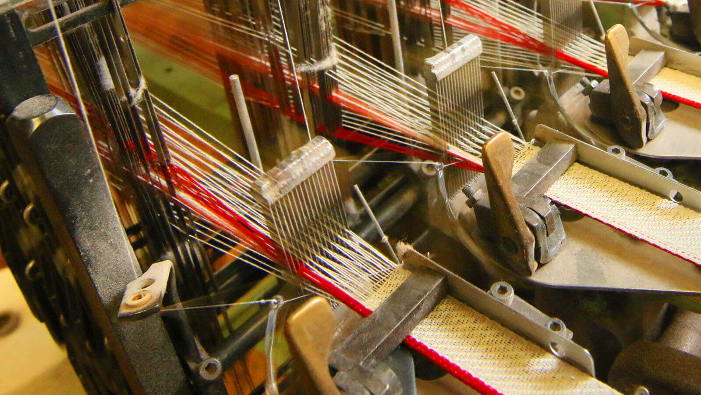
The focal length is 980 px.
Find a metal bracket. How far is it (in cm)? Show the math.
Position in the image: (510, 313)
Edges: (405, 252), (592, 360)
Apparent span = sqrt((592 - 405)**2 + (360 - 252)**2) = 216 px
Real span ~ 10.1 cm
Depth = focal length * real span / apparent span = 980 * 10.1 / 216 = 45.8 cm
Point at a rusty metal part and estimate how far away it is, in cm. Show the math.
Position in the image: (508, 205)
Edges: (492, 138), (523, 274)
Apparent span = sqrt((523 - 492)**2 + (274 - 138)**2) = 139 px
Real span ~ 6.8 cm
Depth = focal length * real span / apparent span = 980 * 6.8 / 139 = 47.9 cm
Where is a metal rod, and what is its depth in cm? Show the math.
Position in the image: (245, 121)
Edges: (232, 73), (260, 170)
Apparent span = sqrt((260 - 232)**2 + (170 - 73)**2) = 101 px
Real span ~ 5.1 cm
Depth = focal length * real span / apparent span = 980 * 5.1 / 101 = 49.5 cm
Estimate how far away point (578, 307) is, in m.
0.536
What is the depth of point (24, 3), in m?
0.419
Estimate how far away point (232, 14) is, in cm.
61.7
